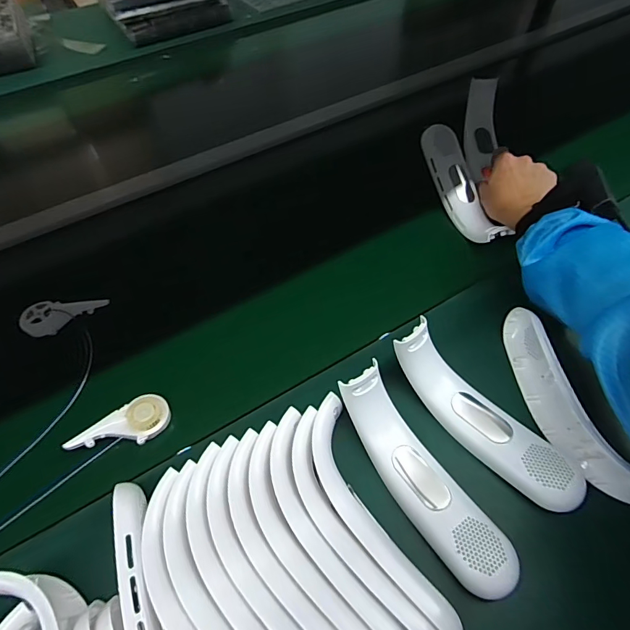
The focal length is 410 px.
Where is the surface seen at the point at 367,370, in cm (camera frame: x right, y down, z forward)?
(4.8, 5.1, 37.4)

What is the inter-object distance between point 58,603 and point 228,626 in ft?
0.487

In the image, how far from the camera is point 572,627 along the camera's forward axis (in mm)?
329

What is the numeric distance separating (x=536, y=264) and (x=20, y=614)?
0.513 m

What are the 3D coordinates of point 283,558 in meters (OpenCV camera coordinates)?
(-0.023, 0.176, 0.298)

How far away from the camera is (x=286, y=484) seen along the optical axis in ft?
1.090

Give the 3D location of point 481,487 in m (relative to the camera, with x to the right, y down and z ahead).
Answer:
(0.147, 0.151, 0.361)

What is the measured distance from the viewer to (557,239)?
40.6 centimetres

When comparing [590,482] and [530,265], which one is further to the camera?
[530,265]

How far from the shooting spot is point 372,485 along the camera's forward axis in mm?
369

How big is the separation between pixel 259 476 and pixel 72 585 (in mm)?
177

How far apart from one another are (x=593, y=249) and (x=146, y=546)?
439mm

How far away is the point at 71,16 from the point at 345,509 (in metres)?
1.316

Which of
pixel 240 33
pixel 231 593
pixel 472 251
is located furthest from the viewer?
pixel 240 33

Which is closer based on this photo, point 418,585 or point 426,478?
point 418,585

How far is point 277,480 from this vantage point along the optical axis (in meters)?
0.335

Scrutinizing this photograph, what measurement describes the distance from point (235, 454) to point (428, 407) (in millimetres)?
190

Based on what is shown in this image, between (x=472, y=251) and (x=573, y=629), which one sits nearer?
(x=573, y=629)

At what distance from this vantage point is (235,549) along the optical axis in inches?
11.95

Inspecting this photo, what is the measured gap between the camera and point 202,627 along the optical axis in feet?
0.902

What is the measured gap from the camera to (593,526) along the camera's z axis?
0.349m

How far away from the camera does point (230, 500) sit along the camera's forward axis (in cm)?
32.6

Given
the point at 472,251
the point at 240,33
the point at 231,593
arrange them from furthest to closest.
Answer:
the point at 240,33 → the point at 472,251 → the point at 231,593
